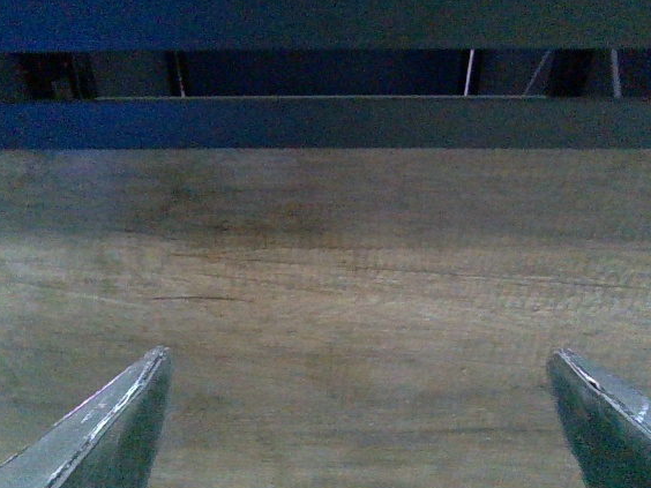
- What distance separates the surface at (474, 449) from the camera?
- 345 mm.
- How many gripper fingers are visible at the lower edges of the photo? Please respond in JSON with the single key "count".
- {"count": 2}
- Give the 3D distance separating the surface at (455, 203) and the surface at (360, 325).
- 99 mm.
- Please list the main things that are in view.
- Wood-grain surface, dark horizontal bars, gripper fingers
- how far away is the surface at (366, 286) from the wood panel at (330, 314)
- 31 mm.
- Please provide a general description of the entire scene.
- A brownish-grey surface with a horizontal wood grain fills most of the view, and no separate objects are seen resting on it. Dark, bluish horizontal bars cross the top, with a shadowy gap between them. The tips of the gripper's fingers reach in from the lower left and lower right corners.
